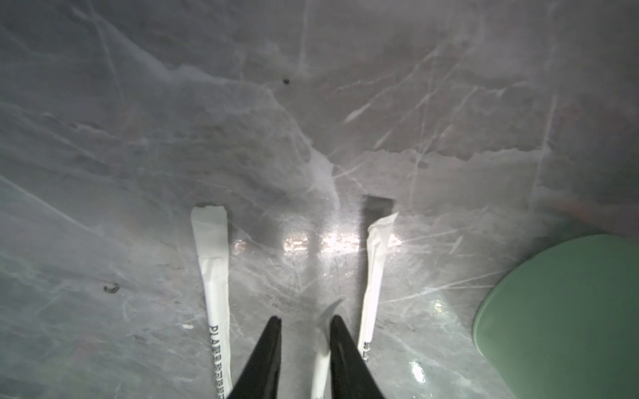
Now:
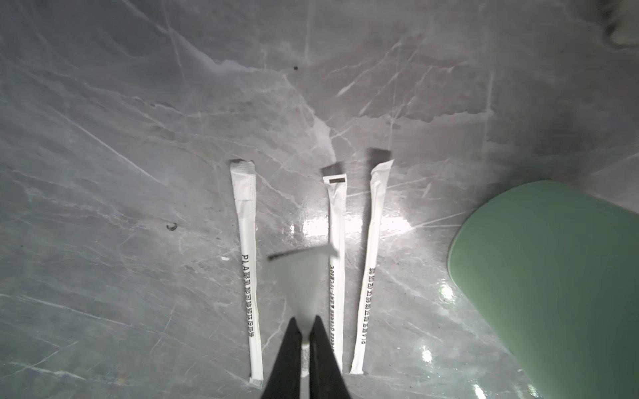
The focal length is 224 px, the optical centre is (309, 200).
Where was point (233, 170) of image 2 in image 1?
[194, 218]
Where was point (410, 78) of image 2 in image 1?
[446, 101]
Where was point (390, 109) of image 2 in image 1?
[416, 142]
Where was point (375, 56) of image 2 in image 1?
[400, 69]
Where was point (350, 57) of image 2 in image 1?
[366, 68]
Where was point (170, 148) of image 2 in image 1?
[104, 186]
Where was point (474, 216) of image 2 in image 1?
[513, 277]
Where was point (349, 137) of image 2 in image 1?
[359, 177]
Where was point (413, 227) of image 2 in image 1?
[436, 289]
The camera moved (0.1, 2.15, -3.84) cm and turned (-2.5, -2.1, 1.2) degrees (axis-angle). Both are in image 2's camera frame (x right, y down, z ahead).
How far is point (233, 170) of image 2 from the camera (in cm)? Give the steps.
In image 1: (194, 218)
Lens distortion: small
Without the rotation = (194, 218) rotated by (2.5, 2.1, -1.2) degrees = (205, 210)
Parallax in y = 210 - 170 = 40 px
Pixels from centre = 210 - 200 = 10 px
Depth = (focal length * move down - pixels from centre * move ahead) / parallax = (224 * 2.15 - 10 * (-3.84)) / 40 = (481.6 - (-38.4)) / 40 = 520 / 40 = 13.0 cm
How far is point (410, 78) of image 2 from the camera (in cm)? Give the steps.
In image 1: (446, 101)
Lens distortion: small, but non-square pixels can throw off triangulation
Estimated depth ≈ 12.3 cm
